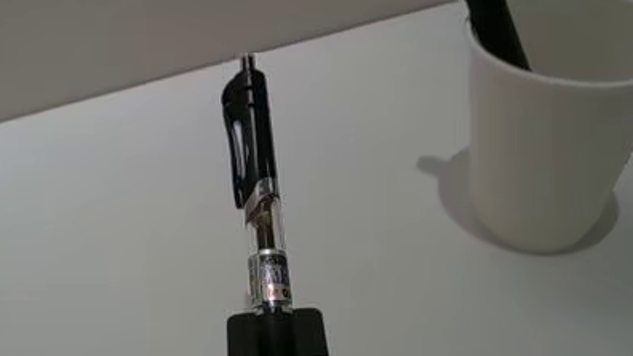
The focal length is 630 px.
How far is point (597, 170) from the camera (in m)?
0.266
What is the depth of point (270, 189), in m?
0.181
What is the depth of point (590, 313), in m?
0.285
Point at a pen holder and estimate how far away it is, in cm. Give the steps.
Position in the image: (563, 117)
Opposite edges: (470, 64), (630, 151)
Apparent span = sqrt((630 - 470)**2 + (151 - 64)**2) = 182 px
Physical span ~ 7.5 cm
Distance = focal length * physical span / apparent span = 630 * 7.5 / 182 = 26.0 cm
